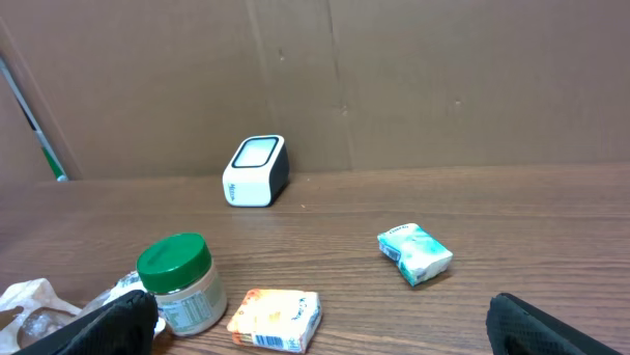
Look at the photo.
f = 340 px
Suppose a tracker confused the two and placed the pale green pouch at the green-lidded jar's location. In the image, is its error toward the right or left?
Left.
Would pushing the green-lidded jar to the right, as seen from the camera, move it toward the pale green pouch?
Yes.
